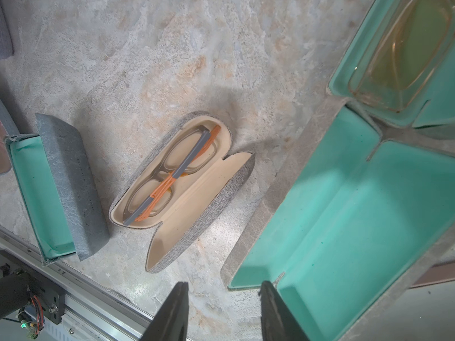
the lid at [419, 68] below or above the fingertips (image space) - Above
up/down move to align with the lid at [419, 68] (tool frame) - 9.2cm up
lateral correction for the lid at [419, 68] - Right
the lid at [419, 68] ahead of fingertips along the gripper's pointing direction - 8.8cm
